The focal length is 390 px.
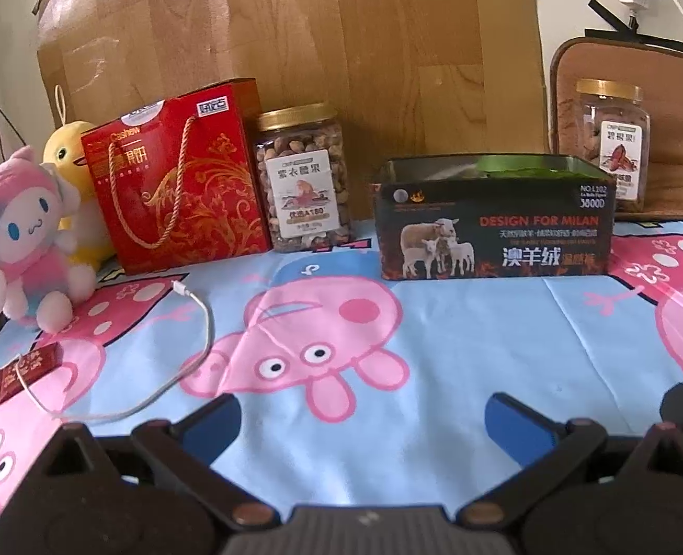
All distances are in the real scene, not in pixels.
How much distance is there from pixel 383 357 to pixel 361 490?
0.095m

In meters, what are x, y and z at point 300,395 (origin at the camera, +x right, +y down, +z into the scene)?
(-0.025, 0.069, 0.224)

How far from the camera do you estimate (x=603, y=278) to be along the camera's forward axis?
10.76 inches

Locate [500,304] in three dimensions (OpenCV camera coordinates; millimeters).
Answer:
(116, 19, 270)

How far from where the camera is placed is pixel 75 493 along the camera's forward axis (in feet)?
0.173

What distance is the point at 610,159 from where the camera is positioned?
37.2 centimetres

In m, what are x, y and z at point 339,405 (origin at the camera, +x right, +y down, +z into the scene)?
(-0.002, 0.072, 0.212)

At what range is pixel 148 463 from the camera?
0.075m

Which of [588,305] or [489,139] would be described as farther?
[489,139]

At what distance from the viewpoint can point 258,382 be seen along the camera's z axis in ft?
0.780

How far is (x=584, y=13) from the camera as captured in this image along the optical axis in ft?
1.231

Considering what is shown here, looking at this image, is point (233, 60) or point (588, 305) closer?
point (588, 305)

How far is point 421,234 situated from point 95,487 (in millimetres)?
280

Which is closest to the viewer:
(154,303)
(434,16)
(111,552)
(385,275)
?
(111,552)

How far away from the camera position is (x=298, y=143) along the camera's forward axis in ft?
1.244

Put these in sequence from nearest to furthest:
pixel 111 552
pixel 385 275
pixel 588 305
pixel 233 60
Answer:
1. pixel 111 552
2. pixel 588 305
3. pixel 385 275
4. pixel 233 60

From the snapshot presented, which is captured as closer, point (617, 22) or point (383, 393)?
point (383, 393)

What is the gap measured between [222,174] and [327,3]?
0.265m

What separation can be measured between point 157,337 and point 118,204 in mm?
184

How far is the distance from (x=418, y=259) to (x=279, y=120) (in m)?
0.203

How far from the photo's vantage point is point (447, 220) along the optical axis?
0.292m

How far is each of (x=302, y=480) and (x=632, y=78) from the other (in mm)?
630

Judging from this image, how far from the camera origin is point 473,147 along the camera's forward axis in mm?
497
